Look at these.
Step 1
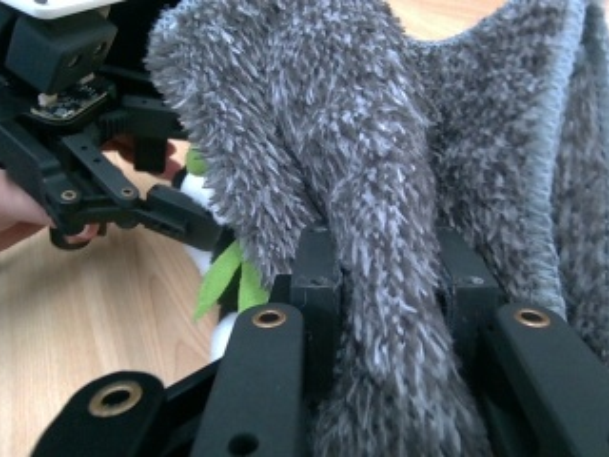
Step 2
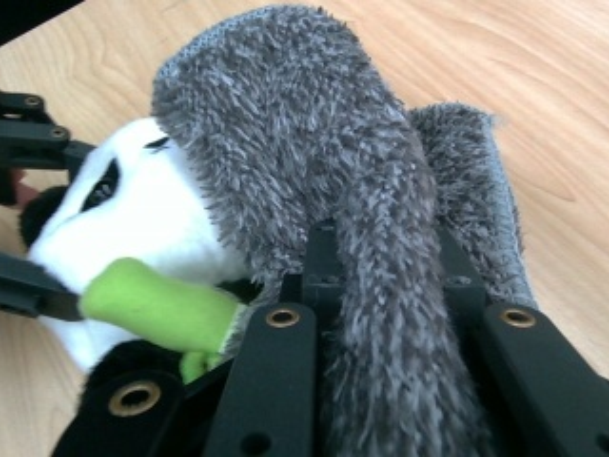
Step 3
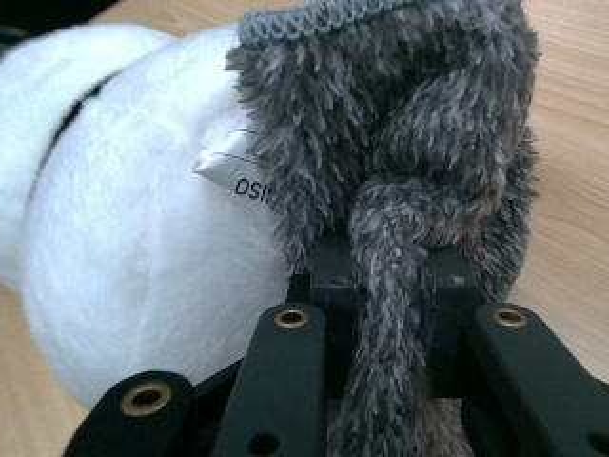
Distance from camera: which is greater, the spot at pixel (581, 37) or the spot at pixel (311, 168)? spot at pixel (581, 37)
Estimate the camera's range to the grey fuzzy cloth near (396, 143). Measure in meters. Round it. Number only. 0.09
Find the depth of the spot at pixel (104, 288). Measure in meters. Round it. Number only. 0.11
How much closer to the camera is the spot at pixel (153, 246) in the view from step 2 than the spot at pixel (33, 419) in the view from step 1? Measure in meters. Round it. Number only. 0.11
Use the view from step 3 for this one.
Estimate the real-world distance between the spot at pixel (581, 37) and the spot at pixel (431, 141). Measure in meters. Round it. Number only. 0.23
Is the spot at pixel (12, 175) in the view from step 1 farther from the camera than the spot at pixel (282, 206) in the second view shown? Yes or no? Yes.
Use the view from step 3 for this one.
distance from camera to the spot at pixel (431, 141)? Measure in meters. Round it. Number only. 0.08
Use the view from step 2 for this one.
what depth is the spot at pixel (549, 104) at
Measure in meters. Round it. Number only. 0.24
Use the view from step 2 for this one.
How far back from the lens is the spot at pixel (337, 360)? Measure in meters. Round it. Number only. 0.07
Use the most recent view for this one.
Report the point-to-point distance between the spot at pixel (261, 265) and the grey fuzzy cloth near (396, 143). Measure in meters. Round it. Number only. 0.04
